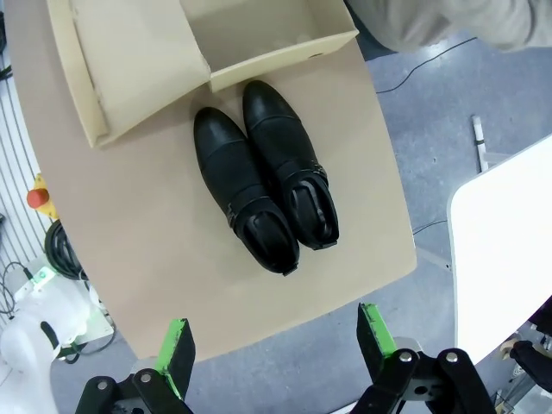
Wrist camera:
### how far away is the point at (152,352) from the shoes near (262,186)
0.396 m

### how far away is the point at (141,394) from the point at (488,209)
0.755 m

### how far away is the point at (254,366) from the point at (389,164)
1.456 m

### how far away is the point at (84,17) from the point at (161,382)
0.553 m

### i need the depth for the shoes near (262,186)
0.426 m

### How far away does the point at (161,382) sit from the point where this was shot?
0.086 m

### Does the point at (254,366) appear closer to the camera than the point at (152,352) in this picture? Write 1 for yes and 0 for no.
0

